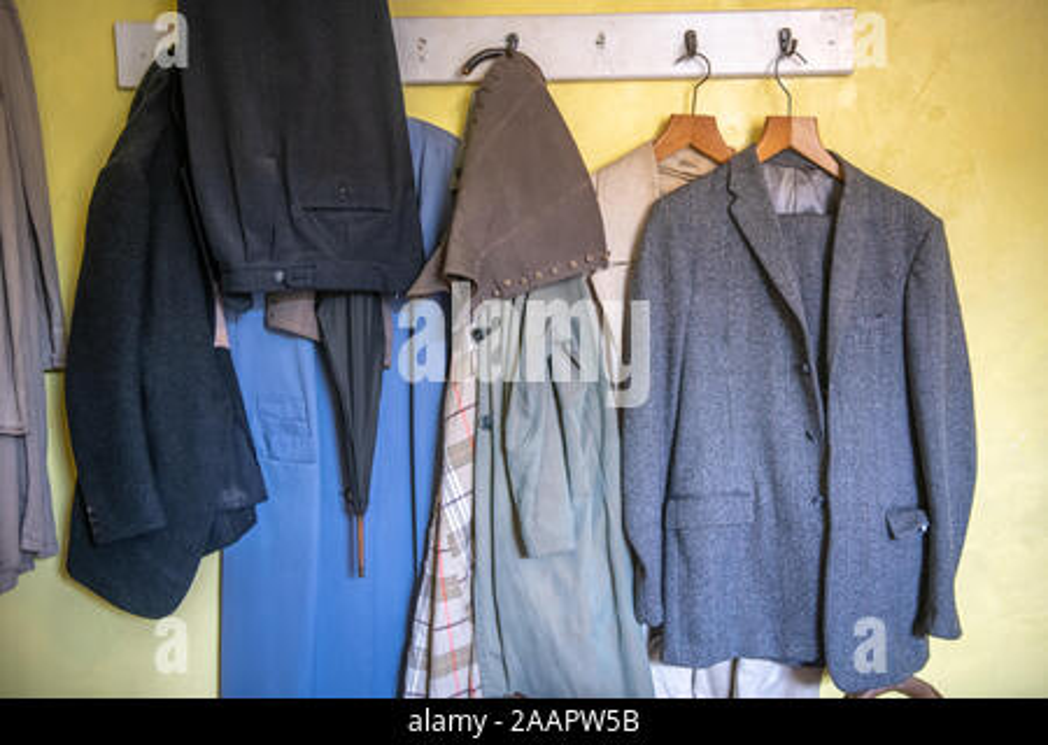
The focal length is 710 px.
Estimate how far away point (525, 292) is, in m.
0.963
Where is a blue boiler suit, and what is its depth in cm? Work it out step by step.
Location: (306, 501)
Opposite edges: (292, 697), (413, 119)
Size in the image = sqrt((413 - 292)^2 + (697 - 119)^2) = 591 px
Actual size: about 88.9 cm
Depth = focal length * actual size / size in the image = 710 * 88.9 / 591 = 106.8 cm
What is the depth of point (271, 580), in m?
1.062
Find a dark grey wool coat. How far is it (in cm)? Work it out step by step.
Location: (797, 443)
Opposite edges: (751, 150), (811, 662)
Size in the image = sqrt((811 - 751)^2 + (662 - 150)^2) = 516 px
Actual size: about 70.7 cm
Depth = focal length * actual size / size in the image = 710 * 70.7 / 516 = 97.3 cm
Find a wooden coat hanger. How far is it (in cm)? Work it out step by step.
Location: (795, 124)
Opposite edges: (779, 33), (834, 178)
Size in the image = sqrt((834 - 779)^2 + (178 - 33)^2) = 155 px
Actual size: about 22.2 cm
Depth = focal length * actual size / size in the image = 710 * 22.2 / 155 = 101.7 cm
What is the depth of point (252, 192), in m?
0.926
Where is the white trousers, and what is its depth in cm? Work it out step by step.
Location: (732, 678)
Opposite edges: (653, 673), (818, 683)
Size in the image = sqrt((818 - 653)^2 + (683 - 673)^2) = 165 px
Actual size: about 25.3 cm
Depth = focal length * actual size / size in the image = 710 * 25.3 / 165 = 108.9 cm
